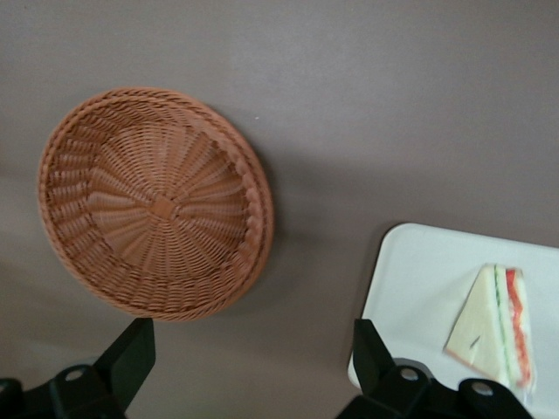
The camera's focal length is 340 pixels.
<question>Looking at the image, does the sandwich at <493, 322> sit to the right of the end effector?</question>
<answer>yes</answer>
<question>Which way is the cream tray at <411, 271>, left or right of the gripper jaws?</question>
<answer>right</answer>
<question>How far off are the gripper fingertips from the reddish-brown wicker basket at <156, 200>?</question>
<answer>13 in</answer>
<question>Does the hand have to go higher or lower in its camera image to point at the sandwich at <493, 322>?</question>
<answer>down</answer>
<question>How far ahead of your fingertips is the sandwich at <493, 322>, counting only the way the gripper faces?</question>
<answer>9 in</answer>
<question>How far forward must the end effector still travel before its fingertips come level with the cream tray at <411, 271>?</question>
<answer>11 in</answer>
